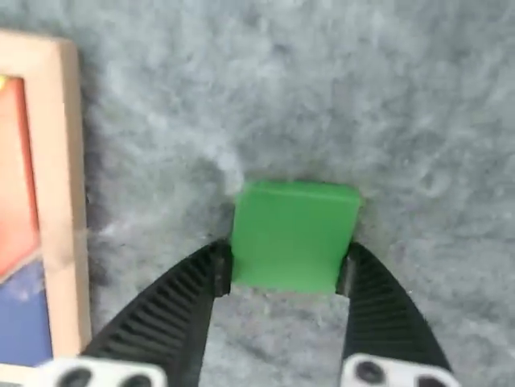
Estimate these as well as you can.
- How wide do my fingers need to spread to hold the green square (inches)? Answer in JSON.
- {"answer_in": 1.4}
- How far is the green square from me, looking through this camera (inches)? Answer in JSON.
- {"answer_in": 4.2}
